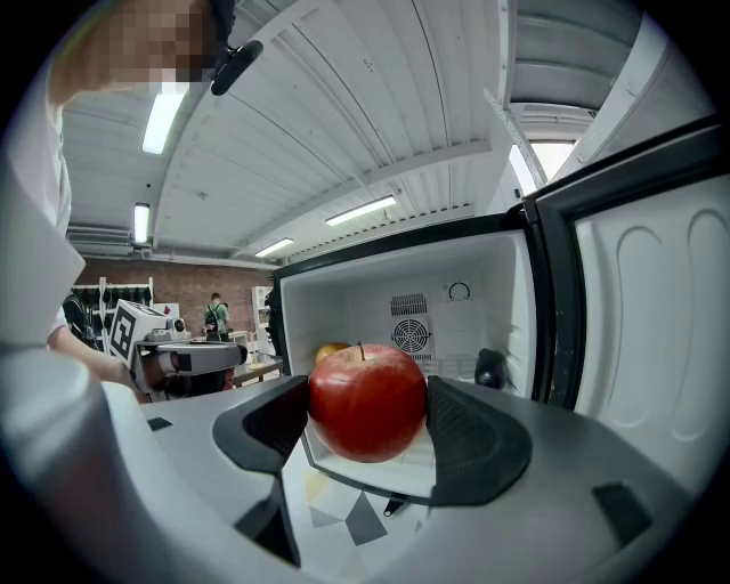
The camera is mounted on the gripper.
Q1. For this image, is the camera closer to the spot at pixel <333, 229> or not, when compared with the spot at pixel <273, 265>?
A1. Yep

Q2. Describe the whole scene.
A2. A gripper with dark, textured jaws holds a red apple in front of an open, white-lined mini fridge with more items inside. Another gripper device with a black and white marker is on the left, near a person in white whose face is blurred. Behind them is a workshop-like room with a brick wall, a white ceiling with strip lights, and someone standing in the distance.

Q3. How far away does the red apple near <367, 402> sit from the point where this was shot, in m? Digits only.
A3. 0.07

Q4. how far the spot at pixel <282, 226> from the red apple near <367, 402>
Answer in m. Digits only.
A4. 3.39

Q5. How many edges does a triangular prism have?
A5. A triangular prism has nine edges.

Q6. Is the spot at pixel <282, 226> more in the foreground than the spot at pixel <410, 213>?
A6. Yep

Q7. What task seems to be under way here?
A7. The gripper seems to be moving a piece of fruit into or out of a small fridge.

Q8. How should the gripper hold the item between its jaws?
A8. Gently, to avoid bruising it.

